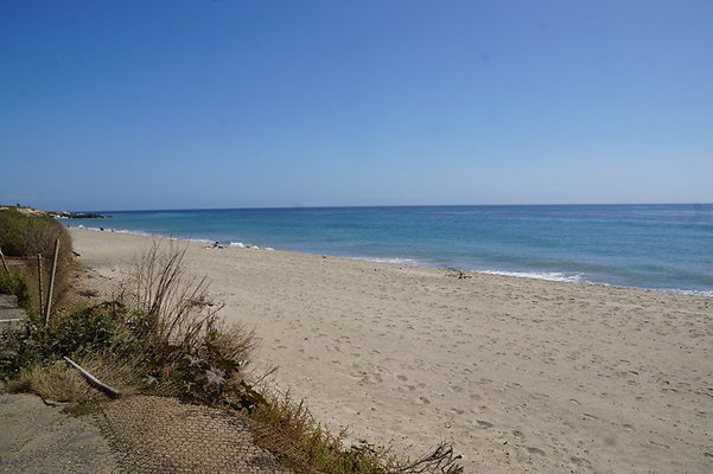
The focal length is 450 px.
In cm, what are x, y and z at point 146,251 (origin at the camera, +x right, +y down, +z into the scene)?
(-989, 70, 2134)

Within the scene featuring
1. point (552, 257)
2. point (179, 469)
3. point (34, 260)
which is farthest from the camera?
point (552, 257)

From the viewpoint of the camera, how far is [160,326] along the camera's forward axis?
15.4ft

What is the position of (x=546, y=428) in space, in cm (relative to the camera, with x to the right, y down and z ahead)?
(212, 214, 505)

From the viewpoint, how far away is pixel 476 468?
4156mm

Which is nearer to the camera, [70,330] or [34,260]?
[70,330]

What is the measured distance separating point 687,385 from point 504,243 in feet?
82.0

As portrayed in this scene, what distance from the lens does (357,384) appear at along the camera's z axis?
6.00 meters

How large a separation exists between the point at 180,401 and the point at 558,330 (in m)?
7.86

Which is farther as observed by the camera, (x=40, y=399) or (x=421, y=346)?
(x=421, y=346)

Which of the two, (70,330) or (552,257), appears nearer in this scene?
(70,330)

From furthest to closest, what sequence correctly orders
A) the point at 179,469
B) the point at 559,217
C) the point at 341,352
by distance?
the point at 559,217, the point at 341,352, the point at 179,469

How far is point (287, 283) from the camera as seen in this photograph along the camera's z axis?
1375 centimetres

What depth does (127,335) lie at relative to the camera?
4273mm

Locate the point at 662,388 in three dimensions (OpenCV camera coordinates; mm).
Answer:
(4328, 2139, 6406)

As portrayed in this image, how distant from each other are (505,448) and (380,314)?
560cm

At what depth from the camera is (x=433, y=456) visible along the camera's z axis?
297 cm

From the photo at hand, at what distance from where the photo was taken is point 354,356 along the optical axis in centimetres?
716

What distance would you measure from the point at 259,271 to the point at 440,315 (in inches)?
316

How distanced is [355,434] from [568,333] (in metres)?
6.03

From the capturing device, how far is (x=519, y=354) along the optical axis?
7.53 metres

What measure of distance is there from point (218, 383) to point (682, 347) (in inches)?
333

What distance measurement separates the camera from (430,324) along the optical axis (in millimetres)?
9352
